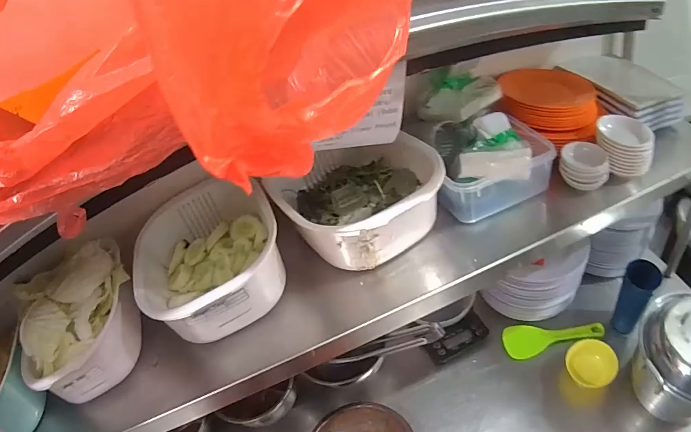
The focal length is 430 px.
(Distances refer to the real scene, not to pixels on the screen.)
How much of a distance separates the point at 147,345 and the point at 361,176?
0.38m

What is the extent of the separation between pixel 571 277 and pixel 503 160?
37.0cm

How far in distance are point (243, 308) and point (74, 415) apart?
1.024 feet

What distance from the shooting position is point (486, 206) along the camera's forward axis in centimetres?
53.6

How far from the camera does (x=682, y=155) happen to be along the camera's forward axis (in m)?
0.57

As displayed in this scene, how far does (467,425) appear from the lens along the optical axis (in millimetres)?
675

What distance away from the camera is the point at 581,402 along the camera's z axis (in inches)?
25.16

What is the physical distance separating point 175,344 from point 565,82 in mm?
698

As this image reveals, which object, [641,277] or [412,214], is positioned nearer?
[412,214]

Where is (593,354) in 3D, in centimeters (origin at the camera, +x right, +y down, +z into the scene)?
(45.9, 24.3, 65.7)

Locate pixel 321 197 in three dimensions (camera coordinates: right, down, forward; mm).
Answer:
(-34, -27, 605)

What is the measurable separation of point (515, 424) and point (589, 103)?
57.5 centimetres

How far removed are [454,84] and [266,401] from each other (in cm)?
64.0

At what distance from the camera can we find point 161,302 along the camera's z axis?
1.625ft

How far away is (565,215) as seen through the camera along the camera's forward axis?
1.879 ft

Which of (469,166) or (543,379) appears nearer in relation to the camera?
(469,166)

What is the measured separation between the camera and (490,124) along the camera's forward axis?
54.1 centimetres

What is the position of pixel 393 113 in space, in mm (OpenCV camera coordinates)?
(38, -85, 339)

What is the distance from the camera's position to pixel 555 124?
0.59m

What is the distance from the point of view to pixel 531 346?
74.2 centimetres
